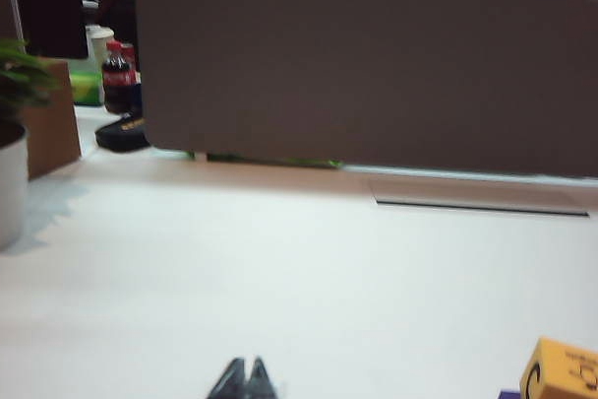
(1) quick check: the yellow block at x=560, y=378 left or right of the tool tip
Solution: Right
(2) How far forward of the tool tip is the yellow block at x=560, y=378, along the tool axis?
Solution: ~144 mm
